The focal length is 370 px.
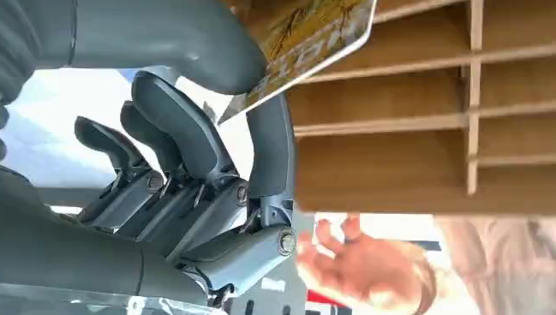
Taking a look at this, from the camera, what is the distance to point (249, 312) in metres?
0.99

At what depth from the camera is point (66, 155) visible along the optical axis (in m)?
2.74

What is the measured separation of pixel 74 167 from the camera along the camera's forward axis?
2969 millimetres

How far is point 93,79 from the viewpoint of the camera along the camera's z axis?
176.7cm
